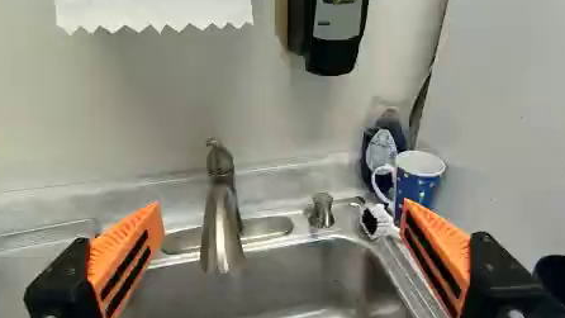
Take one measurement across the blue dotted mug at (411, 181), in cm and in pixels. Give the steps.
Physical size: about 14.1 cm
Endpoints: (381, 201), (442, 162)
Apparent size = sqrt((442 - 381)^2 + (201 - 162)^2) = 72 px
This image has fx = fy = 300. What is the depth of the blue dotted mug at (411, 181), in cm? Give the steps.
Distance = focal length * physical size / apparent size = 300 * 14.1 / 72 = 58.8 cm
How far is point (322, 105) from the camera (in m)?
0.649
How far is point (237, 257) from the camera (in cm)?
35.0
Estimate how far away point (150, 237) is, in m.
0.167
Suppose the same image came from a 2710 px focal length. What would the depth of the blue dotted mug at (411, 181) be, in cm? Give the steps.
Distance = focal length * physical size / apparent size = 2710 * 14.1 / 72 = 530.7 cm
